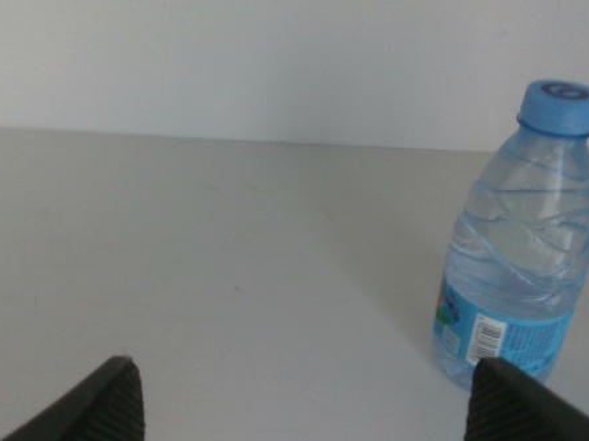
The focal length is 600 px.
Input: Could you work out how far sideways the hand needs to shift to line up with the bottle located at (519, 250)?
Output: right: 10.7 cm
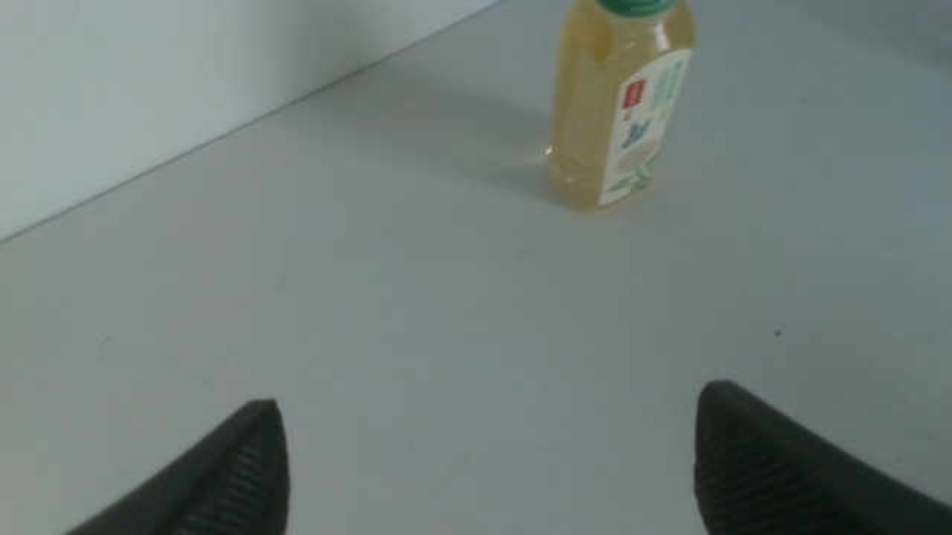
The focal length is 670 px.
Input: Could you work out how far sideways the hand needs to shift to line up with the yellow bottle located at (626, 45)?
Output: right: 7.1 cm
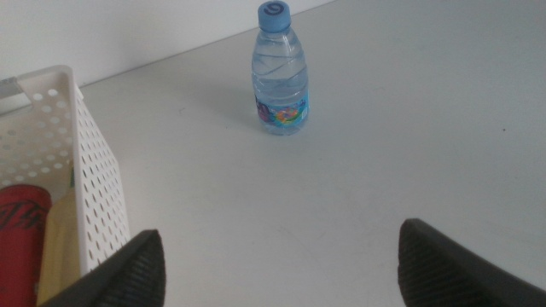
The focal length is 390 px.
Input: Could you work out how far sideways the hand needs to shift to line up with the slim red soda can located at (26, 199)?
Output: left: 26.5 cm
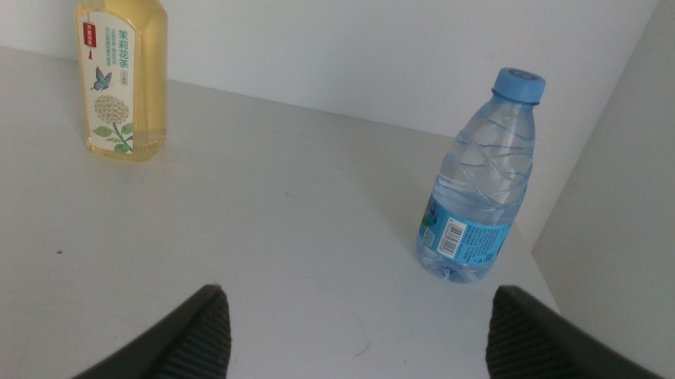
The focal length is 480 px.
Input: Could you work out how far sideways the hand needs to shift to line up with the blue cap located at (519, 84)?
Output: right: 11.2 cm
